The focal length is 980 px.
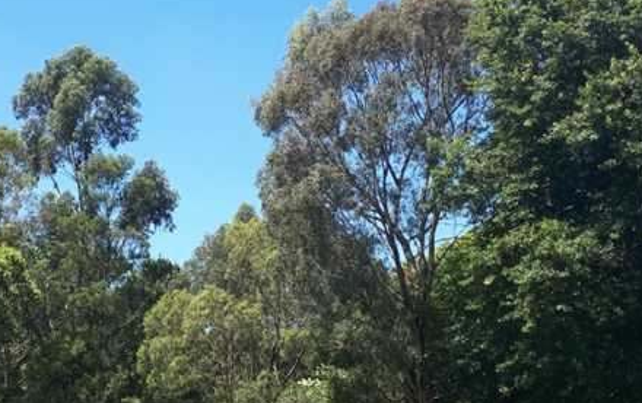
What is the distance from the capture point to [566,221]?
98.7 feet

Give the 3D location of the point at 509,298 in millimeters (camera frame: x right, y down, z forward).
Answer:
(5590, 2897, 30060)

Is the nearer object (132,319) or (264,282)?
(264,282)

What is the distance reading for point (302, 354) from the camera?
1580 inches

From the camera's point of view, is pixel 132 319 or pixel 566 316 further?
pixel 132 319

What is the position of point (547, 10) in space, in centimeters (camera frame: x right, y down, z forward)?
(710, -601, 3190)

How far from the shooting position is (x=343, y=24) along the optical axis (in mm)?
36378

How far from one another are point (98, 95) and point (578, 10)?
114ft

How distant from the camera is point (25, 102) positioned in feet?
194

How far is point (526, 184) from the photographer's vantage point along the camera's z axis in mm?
30584

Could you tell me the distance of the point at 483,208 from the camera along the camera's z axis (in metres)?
32.7

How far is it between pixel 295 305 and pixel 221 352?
4.27 meters

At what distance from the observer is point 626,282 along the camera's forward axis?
29.5 metres

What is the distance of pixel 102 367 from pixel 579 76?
28349mm

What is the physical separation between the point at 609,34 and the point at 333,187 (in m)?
10.7

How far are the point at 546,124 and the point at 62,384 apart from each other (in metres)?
27.9

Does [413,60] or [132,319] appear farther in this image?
[132,319]

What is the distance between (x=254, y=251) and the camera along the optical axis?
40.9 m

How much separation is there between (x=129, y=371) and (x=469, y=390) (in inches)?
747

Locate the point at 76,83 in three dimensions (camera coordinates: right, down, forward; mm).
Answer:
(-14553, -7015, 57300)

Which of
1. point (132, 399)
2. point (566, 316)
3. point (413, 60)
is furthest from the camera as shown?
point (132, 399)

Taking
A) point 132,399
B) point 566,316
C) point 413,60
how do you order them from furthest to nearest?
point 132,399 → point 413,60 → point 566,316

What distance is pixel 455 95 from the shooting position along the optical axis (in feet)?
119
